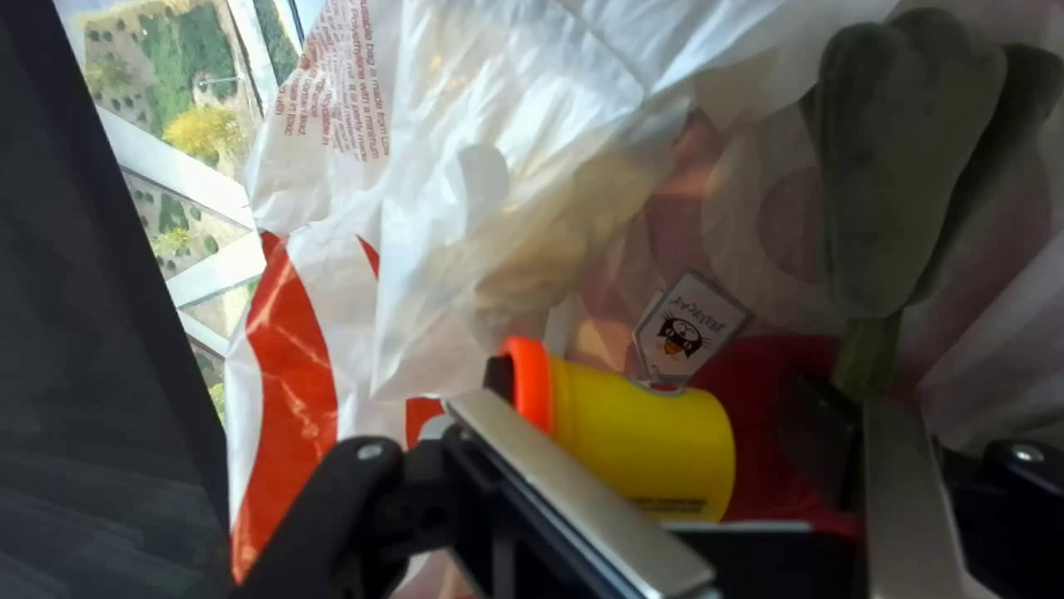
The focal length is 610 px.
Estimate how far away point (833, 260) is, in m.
0.170
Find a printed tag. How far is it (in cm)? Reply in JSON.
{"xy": [692, 321], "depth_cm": 25.8}
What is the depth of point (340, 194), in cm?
25.7
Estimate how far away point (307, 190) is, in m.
0.266
